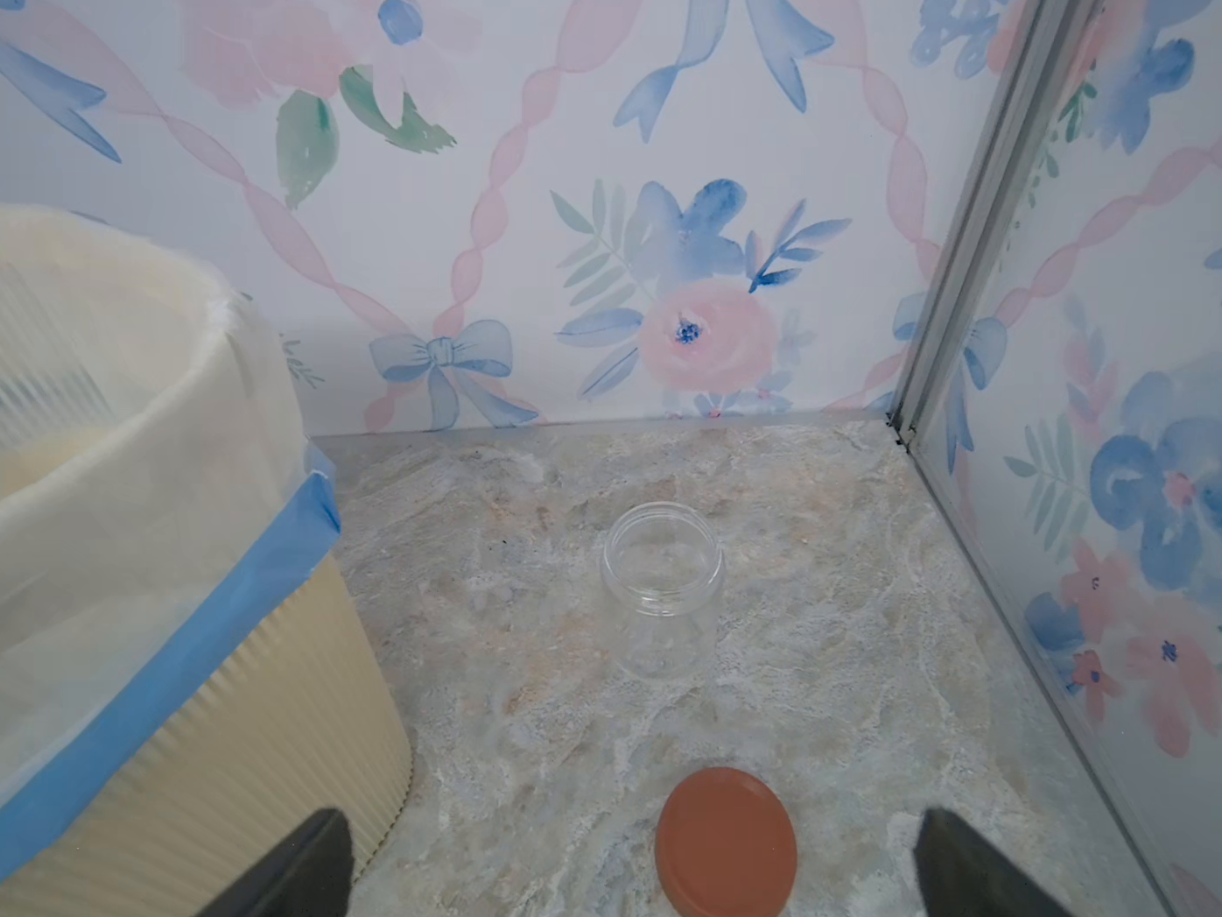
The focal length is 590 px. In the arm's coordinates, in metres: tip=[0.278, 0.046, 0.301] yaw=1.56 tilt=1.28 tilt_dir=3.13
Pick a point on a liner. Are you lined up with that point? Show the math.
Liner: pixel (66, 524)
Where the gripper would land, going straight down: below the image
Error right in the image ≈ -0.140 m
Error up in the image ≈ 0.065 m
Image right, in the arm's axes = (cos(yaw), sin(yaw)) = (cos(1.56), sin(1.56)) = (0.011, 1.000)
Image up, in the arm's axes = (-sin(yaw), cos(yaw)) = (-1.000, 0.011)
Move = error right · image right + error up · image up = -0.140 · (0.011, 1.000) + 0.065 · (-1.000, 0.011) = (-0.067, -0.139) m
Goal = tip + move = (0.278, 0.046) + (-0.067, -0.139) = (0.211, -0.093) m
Length of the move = √((-0.067)² + (-0.139)²) = 0.154 m
Lined up (within 0.02 m)? 0.154 ≥ 0.02, so no
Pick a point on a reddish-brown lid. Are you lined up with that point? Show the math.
Reddish-brown lid: pixel (728, 850)
Where the gripper would land, going straight down: below the image
Error right in the image ≈ 0.047 m
Error up in the image ≈ 0.088 m
Image right, in the arm's axes = (cos(yaw), sin(yaw)) = (cos(1.56), sin(1.56)) = (0.011, 1.000)
Image up, in the arm's axes = (-sin(yaw), cos(yaw)) = (-1.000, 0.011)
Move = error right · image right + error up · image up = 0.047 · (0.011, 1.000) + 0.088 · (-1.000, 0.011) = (-0.087, 0.048) m
Goal = tip + move = (0.278, 0.046) + (-0.087, 0.048) = (0.191, 0.094) m
Length of the move = √((-0.087)² + 0.048²) = 0.099 m
Lined up (within 0.02 m)? 0.099 ≥ 0.02, so no
